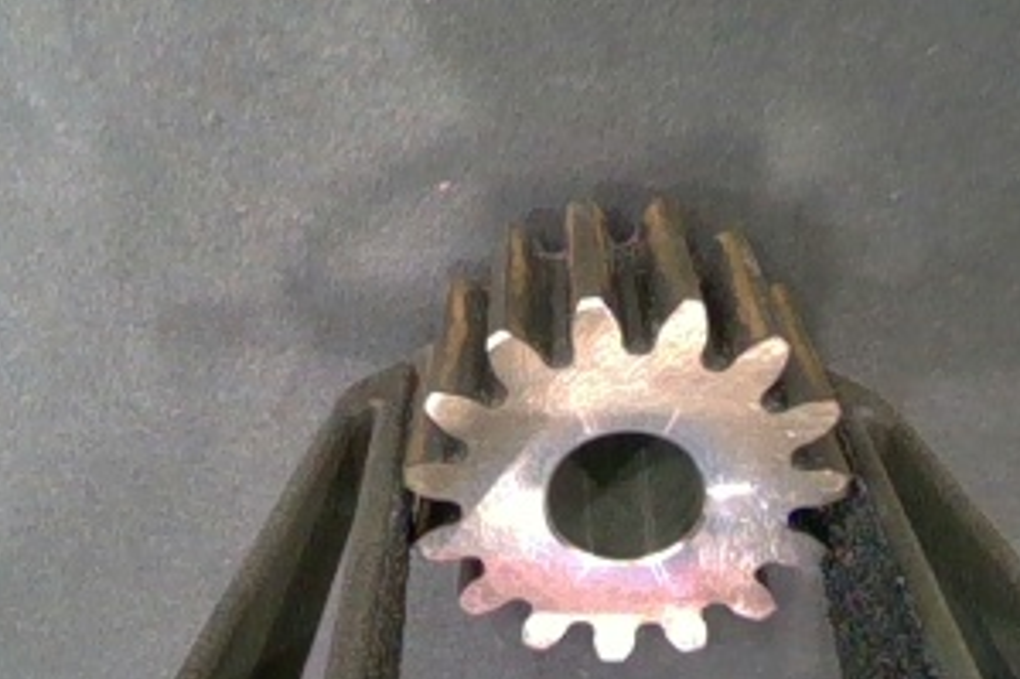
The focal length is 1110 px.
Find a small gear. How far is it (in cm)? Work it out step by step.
Location: (625, 452)
Endpoints: (411, 452), (838, 407)
Size in pixels = √((838 − 411)² + (452 − 407)²) = 429 px
Physical size ≈ 4.0 cm
Distance = focal length × physical size ÷ size in pixels = 1110 × 4.0 ÷ 429 = 10.3 cm
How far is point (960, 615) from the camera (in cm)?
9.3
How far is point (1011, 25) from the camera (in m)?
0.110
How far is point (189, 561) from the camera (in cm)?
14.8
